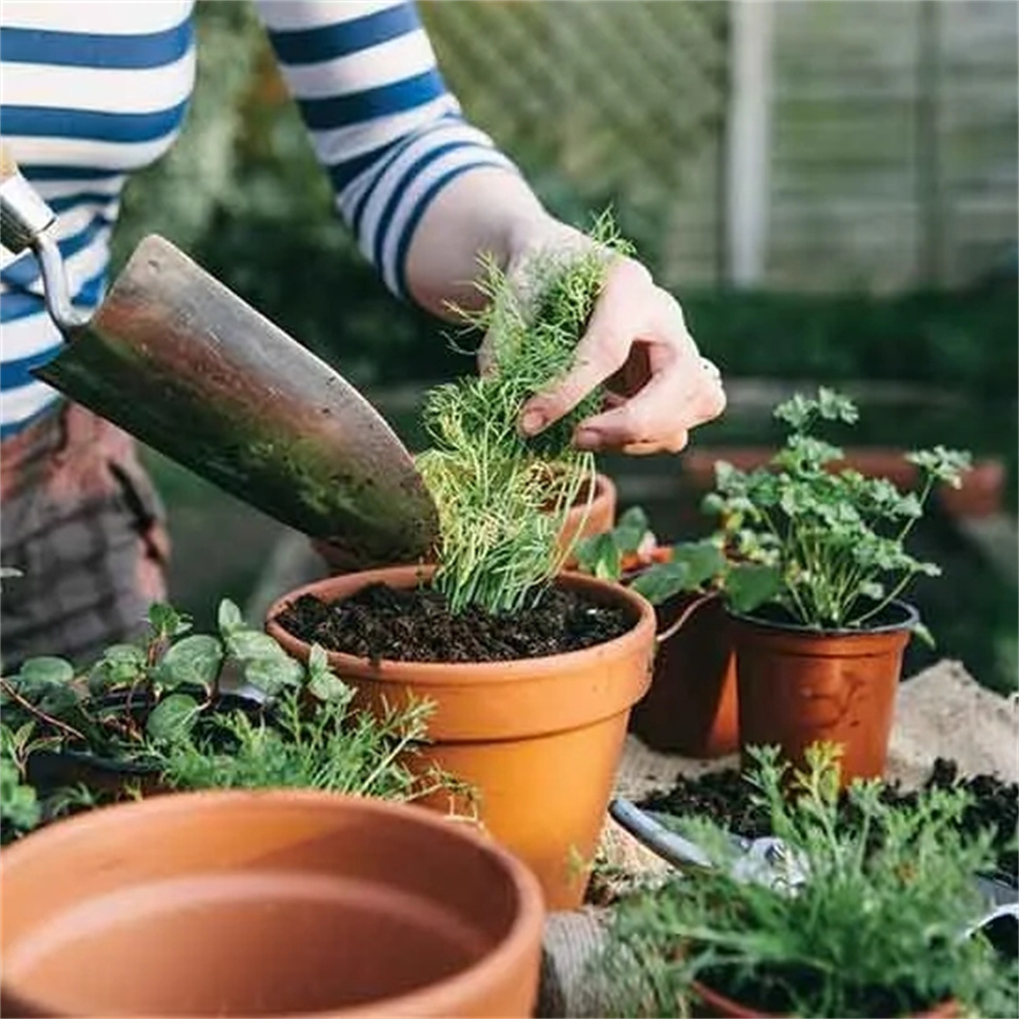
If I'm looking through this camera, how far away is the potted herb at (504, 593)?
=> Approximately 1496 millimetres.
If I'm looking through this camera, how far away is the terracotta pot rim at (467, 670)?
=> Approximately 1387 millimetres.
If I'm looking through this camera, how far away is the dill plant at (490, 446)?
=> Approximately 1492 millimetres.
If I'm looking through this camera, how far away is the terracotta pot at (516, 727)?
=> Approximately 1396 millimetres.
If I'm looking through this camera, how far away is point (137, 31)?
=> Approximately 1794 millimetres.
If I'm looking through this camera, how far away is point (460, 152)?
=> Approximately 1845 millimetres.
